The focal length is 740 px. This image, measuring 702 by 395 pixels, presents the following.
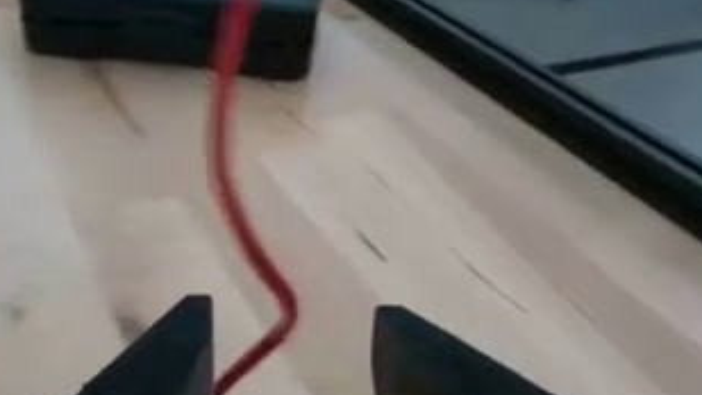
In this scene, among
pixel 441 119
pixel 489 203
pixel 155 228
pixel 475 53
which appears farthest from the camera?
pixel 475 53

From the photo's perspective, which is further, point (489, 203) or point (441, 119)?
point (441, 119)

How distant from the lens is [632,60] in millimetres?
2444

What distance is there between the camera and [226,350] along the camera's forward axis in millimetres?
228

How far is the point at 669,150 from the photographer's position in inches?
13.22

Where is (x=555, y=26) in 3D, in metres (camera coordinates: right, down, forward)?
(0.668, -0.575, 2.613)

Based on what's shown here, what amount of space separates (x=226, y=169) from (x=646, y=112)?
2.04 m

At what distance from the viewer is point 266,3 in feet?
1.21

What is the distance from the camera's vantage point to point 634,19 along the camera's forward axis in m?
2.76

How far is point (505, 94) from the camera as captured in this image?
39.0cm

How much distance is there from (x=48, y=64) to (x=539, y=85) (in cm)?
24.8

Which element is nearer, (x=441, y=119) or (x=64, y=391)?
(x=64, y=391)

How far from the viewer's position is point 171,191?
0.959 feet

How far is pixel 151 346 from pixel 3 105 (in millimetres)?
289

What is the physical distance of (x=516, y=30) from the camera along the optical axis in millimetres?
2536

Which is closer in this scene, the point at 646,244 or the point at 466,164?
the point at 646,244

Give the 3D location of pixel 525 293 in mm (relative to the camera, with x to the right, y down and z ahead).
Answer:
(60, 34, 274)

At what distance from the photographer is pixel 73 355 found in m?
0.22

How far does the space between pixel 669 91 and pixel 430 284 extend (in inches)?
87.37

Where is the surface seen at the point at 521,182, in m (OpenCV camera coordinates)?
(0.072, -0.006, 0.336)

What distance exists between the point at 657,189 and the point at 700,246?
0.098 ft

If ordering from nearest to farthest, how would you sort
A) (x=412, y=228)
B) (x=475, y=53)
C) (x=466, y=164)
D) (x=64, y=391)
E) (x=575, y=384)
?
(x=64, y=391) → (x=575, y=384) → (x=412, y=228) → (x=466, y=164) → (x=475, y=53)

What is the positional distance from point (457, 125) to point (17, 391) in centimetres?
24.1
